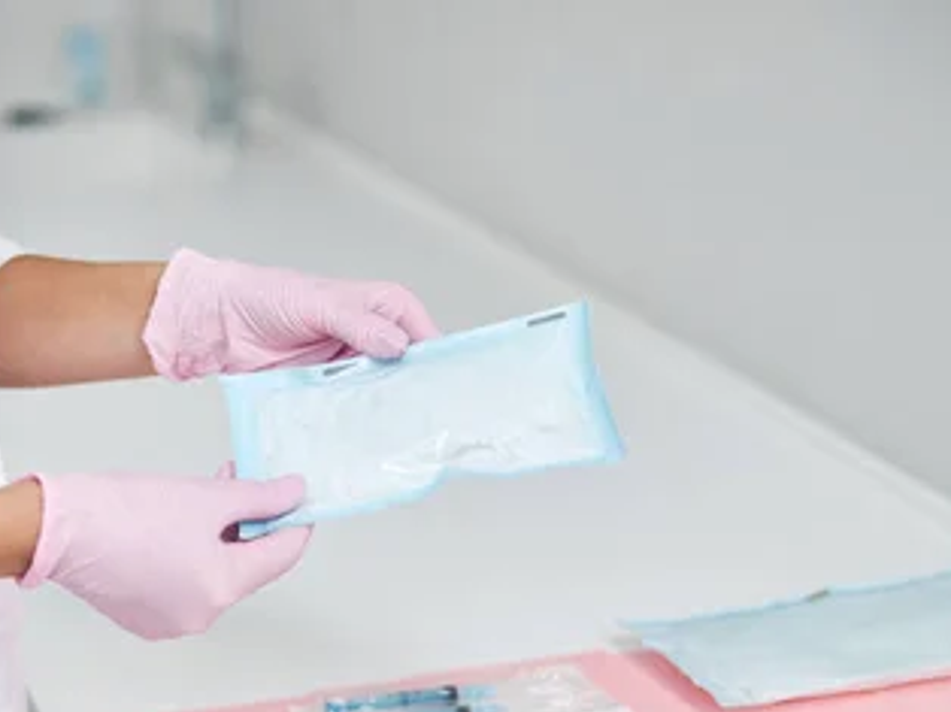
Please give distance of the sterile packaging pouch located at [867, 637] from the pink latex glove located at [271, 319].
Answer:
0.36 m.
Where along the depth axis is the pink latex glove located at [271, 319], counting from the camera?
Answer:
1.76 m.
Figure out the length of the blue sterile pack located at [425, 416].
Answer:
0.18 m.
